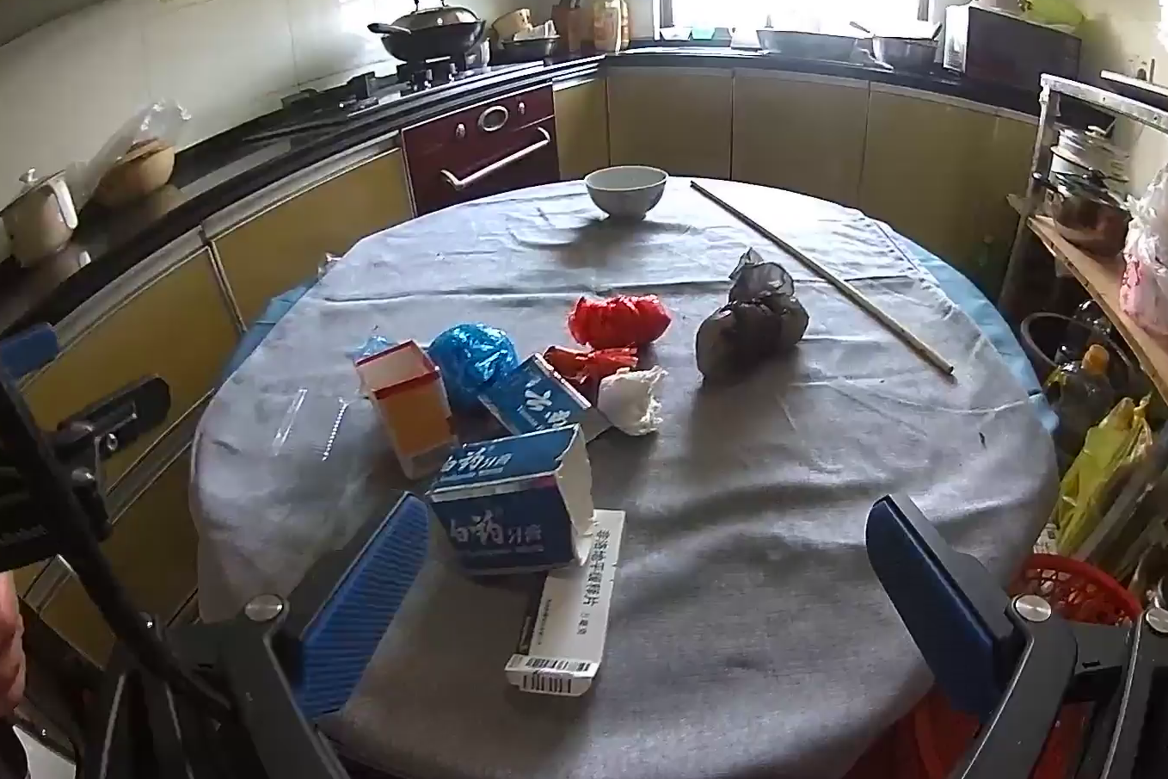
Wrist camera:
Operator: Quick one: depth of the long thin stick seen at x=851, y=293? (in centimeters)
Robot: ~53.2 centimeters
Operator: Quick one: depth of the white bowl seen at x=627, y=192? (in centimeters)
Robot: ~67.7 centimeters
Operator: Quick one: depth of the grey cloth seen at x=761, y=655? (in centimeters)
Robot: ~23.4 centimeters
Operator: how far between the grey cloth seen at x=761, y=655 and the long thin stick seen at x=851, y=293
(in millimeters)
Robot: ~399 millimeters
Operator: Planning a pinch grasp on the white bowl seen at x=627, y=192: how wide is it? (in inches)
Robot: ~3.9 inches
